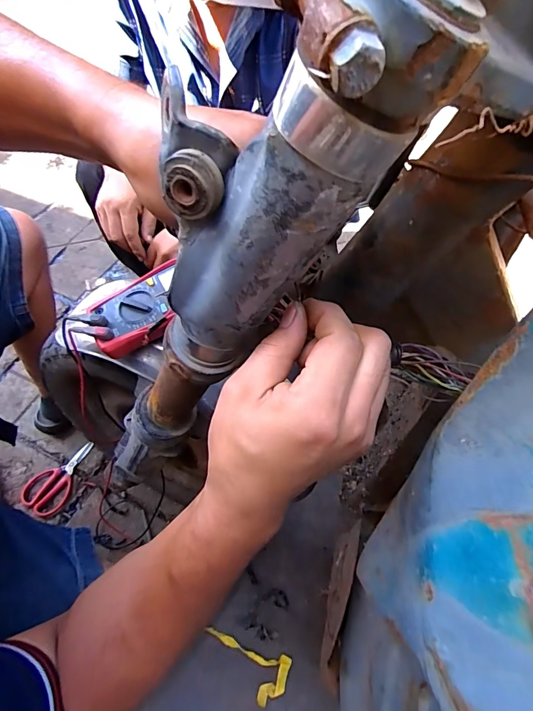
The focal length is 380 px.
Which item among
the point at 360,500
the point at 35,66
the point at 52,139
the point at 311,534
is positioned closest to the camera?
the point at 35,66

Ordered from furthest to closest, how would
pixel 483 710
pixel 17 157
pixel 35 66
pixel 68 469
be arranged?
pixel 17 157, pixel 68 469, pixel 35 66, pixel 483 710

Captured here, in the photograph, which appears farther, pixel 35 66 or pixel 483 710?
pixel 35 66

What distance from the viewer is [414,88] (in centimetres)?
10.7

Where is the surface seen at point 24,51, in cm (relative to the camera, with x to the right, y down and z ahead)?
(-13.7, -17.1, 21.5)

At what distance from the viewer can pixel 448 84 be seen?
10.9cm

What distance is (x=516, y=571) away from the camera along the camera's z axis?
0.530ft

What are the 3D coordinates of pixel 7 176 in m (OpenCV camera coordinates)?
(-1.090, -0.753, 1.605)

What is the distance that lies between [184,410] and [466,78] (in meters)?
0.301

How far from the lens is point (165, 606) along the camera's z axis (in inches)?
9.70

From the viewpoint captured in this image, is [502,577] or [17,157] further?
[17,157]

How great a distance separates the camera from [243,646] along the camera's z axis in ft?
2.371

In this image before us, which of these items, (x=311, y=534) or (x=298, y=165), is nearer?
(x=298, y=165)

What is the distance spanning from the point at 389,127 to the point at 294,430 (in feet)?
0.418

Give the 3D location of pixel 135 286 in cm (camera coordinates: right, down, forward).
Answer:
(-14.8, -7.9, 43.3)

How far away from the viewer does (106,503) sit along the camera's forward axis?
2.840 feet

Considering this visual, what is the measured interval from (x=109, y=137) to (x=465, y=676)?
31.4 centimetres

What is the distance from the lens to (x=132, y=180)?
0.212 metres

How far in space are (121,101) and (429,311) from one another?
0.236 m

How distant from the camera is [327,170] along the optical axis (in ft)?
0.439

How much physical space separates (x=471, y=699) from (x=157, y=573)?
0.183m

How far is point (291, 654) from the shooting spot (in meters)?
0.711

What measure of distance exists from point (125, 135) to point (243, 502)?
0.207m
